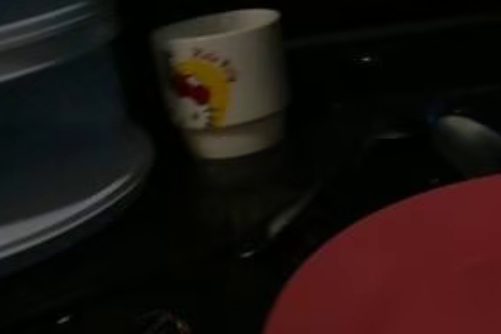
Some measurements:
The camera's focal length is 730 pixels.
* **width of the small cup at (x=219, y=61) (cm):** 7.8
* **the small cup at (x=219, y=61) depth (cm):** 44.9
